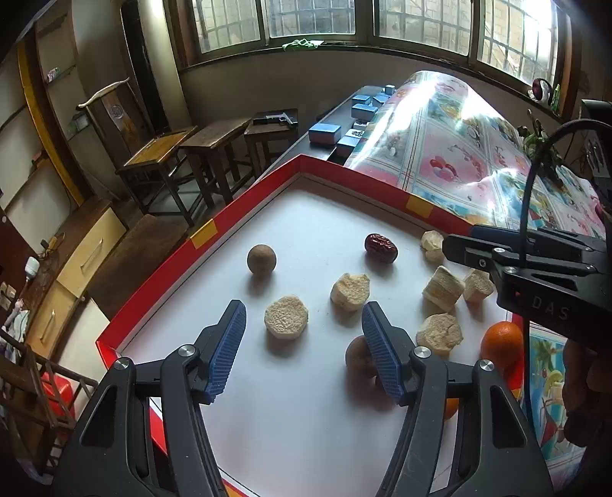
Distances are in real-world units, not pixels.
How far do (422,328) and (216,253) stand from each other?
168mm

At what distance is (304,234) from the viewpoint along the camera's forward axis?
0.657 feet

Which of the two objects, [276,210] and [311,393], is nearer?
[311,393]

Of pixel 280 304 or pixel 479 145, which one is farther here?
pixel 479 145

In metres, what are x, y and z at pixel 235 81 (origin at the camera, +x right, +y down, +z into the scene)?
(-0.455, -1.133, 1.238)

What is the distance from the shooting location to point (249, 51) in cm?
110.2

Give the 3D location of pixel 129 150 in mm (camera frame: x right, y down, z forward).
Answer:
(-1068, -609, 1061)

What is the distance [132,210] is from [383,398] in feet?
6.006

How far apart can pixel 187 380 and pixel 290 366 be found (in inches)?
3.22

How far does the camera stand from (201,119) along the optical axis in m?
1.520

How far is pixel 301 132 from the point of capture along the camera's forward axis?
1.399 meters

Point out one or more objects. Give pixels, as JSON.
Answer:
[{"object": "windows", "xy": [317, 19]}]

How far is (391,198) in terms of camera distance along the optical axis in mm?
210

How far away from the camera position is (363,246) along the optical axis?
19.1 centimetres

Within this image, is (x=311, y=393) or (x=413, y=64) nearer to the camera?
(x=311, y=393)

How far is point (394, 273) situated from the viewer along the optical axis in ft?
0.568

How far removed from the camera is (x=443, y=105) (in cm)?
32.1

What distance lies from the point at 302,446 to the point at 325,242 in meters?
0.152
